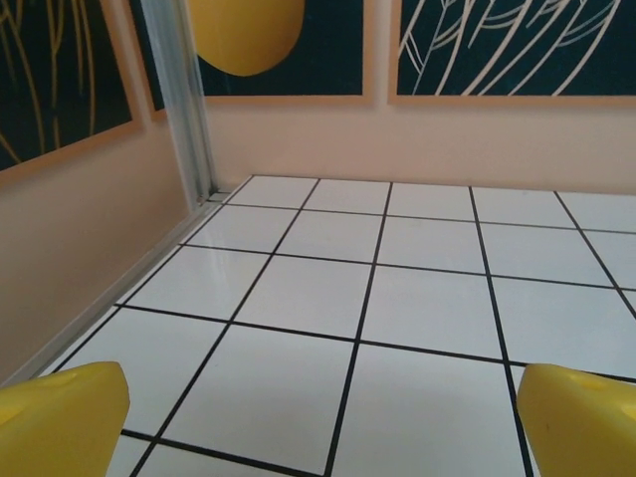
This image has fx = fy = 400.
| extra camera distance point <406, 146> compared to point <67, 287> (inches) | 5.6 |
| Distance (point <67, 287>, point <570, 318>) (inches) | 17.1 |
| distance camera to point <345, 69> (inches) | 19.0 |
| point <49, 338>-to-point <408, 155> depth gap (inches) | 6.6 |
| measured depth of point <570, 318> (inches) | 11.5 |
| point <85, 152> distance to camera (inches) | 15.3 |
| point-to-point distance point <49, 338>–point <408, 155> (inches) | 17.4 |
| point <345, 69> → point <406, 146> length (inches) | 4.9 |
